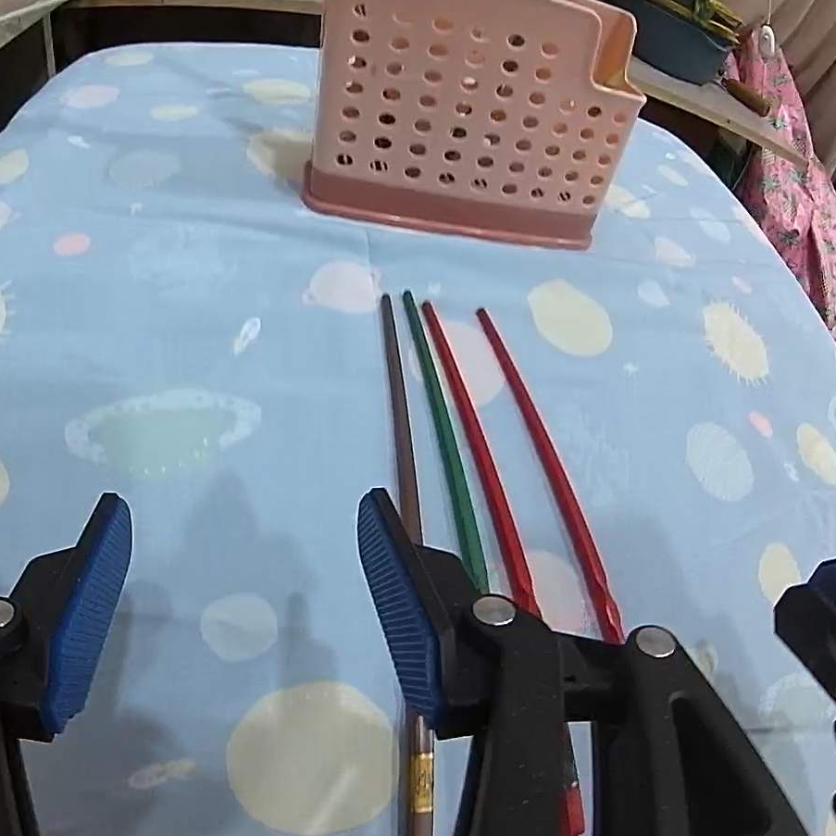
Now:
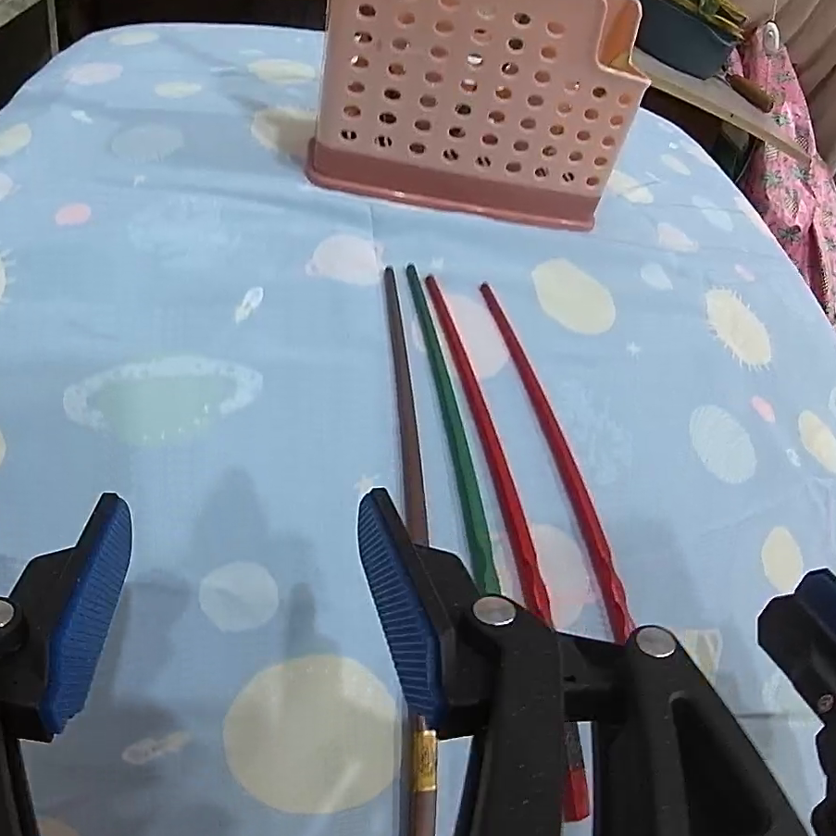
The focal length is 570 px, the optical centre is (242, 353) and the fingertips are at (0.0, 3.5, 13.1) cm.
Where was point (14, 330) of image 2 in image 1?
[15, 363]
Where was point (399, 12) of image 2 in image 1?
[393, 37]
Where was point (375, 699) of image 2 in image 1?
[372, 724]
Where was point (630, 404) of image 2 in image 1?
[627, 425]
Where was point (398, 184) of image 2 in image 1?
[394, 208]
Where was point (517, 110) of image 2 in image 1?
[512, 132]
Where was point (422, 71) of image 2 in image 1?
[417, 95]
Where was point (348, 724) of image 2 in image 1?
[346, 749]
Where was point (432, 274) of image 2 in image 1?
[429, 300]
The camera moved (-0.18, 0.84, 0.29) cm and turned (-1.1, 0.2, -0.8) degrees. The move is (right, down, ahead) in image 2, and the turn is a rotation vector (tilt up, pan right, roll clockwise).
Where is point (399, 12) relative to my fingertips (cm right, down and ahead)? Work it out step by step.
In image 1: (393, 37)
Lens distortion: too large to triangulate
Depth by eye ≈ 22.9 cm
Right of the camera ≈ 7.5 cm
Down from the camera ≈ -16.2 cm
Offset = (right, down, depth) − fingertips = (7.5, -16.2, 22.9) − (0.0, 3.5, 13.1) = (7.5, -19.7, 9.8) cm
Would closing now pinch that exact spot? no
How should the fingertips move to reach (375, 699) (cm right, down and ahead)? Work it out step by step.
In image 1: (372, 724)
Lens distortion: too large to triangulate
Depth by eye ≈ 14.6 cm
Right of the camera ≈ 4.0 cm
Down from the camera ≈ 10.5 cm
Offset = (right, down, depth) − fingertips = (4.0, 10.5, 14.6) − (0.0, 3.5, 13.1) = (4.0, 7.0, 1.5) cm
Would closing now pinch that exact spot? no
